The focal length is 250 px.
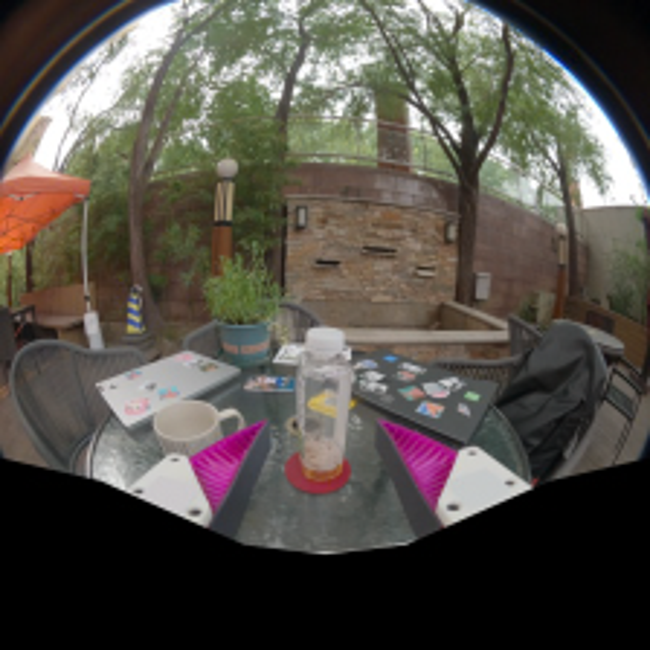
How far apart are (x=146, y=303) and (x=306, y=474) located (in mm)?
3344

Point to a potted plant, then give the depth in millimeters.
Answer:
(242, 297), 600 millimeters

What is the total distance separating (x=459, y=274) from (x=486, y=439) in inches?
145.38

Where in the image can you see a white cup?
[192, 425]

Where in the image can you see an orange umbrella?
(36,210)

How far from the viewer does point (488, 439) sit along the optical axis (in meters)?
0.337

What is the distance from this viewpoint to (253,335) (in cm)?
61.4

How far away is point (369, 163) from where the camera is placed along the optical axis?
3039mm

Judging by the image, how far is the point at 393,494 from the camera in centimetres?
25.8

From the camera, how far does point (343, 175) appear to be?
305.4 centimetres

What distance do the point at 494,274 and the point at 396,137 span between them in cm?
276.0

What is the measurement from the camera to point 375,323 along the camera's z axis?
3.468m

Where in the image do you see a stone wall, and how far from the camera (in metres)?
(372, 239), 3.236 metres

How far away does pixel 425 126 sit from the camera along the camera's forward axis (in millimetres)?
2893

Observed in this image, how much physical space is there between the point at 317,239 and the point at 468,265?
2.289 metres

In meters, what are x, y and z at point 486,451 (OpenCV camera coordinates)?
(0.259, 0.208, 0.310)

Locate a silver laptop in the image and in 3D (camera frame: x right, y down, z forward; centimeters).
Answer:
(161,381), at (-36.9, 12.9, 46.6)

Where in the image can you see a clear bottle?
(323, 407)

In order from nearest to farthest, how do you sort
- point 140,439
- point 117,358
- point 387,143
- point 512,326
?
1. point 140,439
2. point 117,358
3. point 512,326
4. point 387,143

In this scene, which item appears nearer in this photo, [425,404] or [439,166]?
[425,404]

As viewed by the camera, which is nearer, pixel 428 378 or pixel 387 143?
pixel 428 378

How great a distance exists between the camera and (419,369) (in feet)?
1.913

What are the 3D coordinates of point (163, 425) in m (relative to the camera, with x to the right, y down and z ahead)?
(-0.216, 0.135, 0.265)
